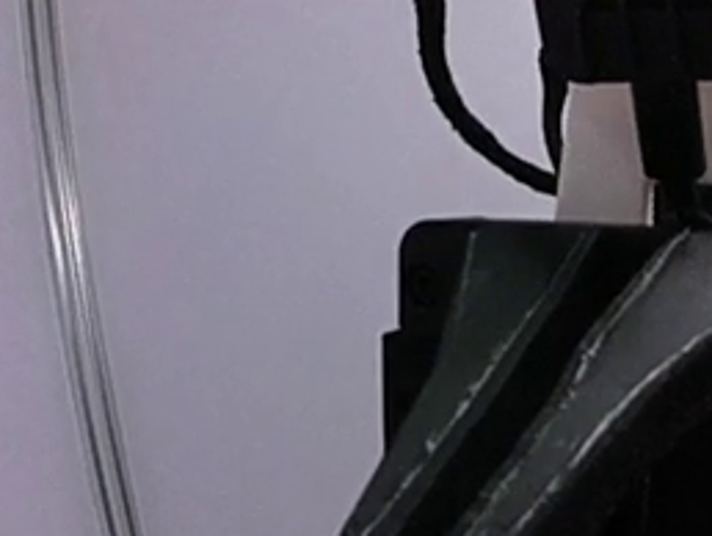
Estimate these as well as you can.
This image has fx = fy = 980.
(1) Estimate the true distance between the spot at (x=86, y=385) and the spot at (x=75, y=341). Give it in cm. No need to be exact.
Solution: 5 cm
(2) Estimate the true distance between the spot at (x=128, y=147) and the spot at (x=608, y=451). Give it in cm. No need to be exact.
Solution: 92 cm
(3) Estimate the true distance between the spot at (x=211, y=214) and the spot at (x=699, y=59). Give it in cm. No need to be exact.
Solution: 81 cm
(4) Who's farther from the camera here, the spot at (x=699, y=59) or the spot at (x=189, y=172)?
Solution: The spot at (x=189, y=172)
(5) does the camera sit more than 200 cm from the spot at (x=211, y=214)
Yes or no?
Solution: No
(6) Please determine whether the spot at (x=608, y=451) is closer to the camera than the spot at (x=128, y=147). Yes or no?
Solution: Yes
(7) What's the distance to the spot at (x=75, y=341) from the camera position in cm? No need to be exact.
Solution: 97 cm
